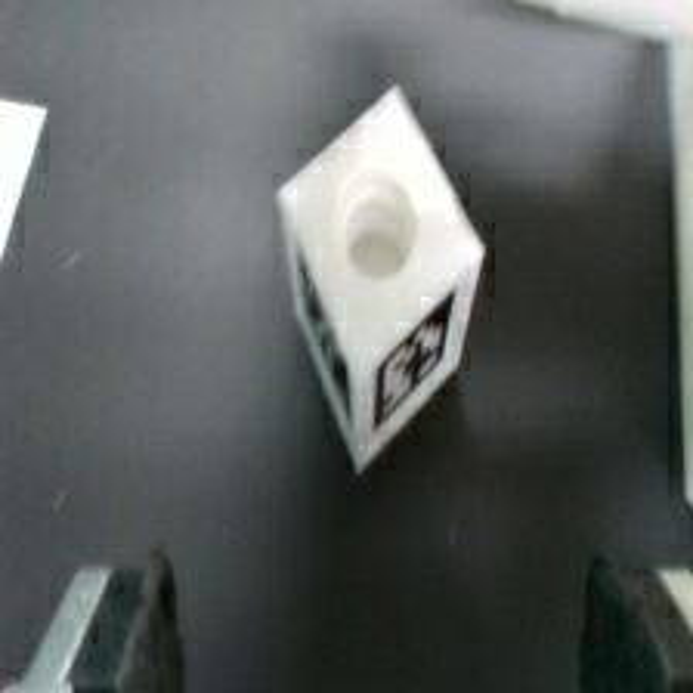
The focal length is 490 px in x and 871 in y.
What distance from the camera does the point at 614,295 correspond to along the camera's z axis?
12.8 centimetres

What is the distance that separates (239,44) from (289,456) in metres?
0.08

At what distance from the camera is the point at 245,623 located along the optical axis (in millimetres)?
110

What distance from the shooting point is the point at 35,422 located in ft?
0.41

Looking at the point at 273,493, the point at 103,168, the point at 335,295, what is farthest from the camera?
the point at 103,168

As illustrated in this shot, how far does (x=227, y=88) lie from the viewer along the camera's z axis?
151mm

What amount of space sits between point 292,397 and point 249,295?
0.02 meters

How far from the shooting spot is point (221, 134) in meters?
0.15

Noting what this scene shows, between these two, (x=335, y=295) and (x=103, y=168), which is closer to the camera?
(x=335, y=295)

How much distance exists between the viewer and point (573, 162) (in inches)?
5.48

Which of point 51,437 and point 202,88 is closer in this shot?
point 51,437

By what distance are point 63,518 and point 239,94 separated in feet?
0.27

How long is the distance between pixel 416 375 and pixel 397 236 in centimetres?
1.9

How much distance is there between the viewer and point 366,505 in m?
0.12

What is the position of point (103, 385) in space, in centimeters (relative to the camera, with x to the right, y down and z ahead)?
(-6.4, 0.6, 12.6)

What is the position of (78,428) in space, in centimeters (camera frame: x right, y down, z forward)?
(-6.8, 1.2, 12.3)

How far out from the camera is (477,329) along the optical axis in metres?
0.13

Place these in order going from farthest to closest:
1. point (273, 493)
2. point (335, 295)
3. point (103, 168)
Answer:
point (103, 168) → point (273, 493) → point (335, 295)

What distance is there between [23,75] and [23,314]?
5.2 centimetres

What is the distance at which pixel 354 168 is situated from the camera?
4.09 inches

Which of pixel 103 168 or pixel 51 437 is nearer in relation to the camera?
pixel 51 437

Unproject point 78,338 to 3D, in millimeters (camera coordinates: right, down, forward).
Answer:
(-72, 0, 130)

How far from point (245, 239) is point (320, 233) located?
0.04 metres
